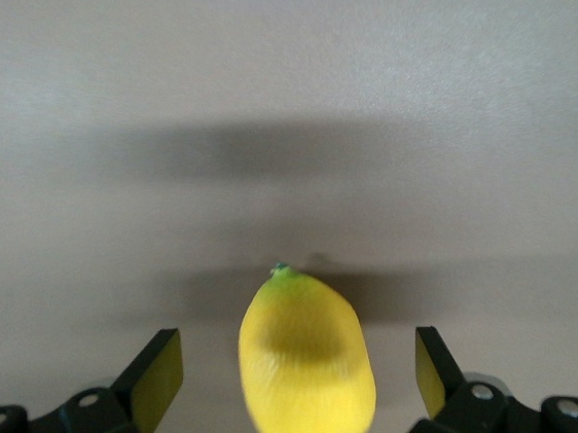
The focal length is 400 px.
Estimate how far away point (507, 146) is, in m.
0.19
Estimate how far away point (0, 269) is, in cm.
22.8
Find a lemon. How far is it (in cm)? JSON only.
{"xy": [308, 382], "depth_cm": 15.8}
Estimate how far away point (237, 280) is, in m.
0.22
